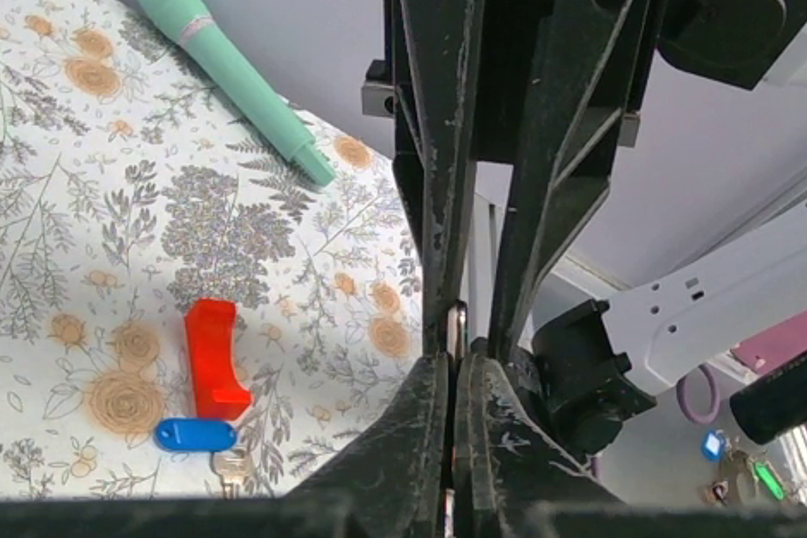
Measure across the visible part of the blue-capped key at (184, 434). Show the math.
True size ≈ 4.6 cm
Endpoints: (155, 434), (236, 434)
Size in the image = 236 − 155 = 81 px
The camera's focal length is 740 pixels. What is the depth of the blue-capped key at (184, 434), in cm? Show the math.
Distance = focal length × true size / size in the image = 740 × 4.6 / 81 = 42.0 cm
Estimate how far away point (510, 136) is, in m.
0.206
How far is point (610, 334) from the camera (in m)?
0.510
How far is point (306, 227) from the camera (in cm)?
61.7
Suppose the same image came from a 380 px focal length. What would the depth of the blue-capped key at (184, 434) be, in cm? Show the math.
Distance = focal length × true size / size in the image = 380 × 4.6 / 81 = 21.6 cm
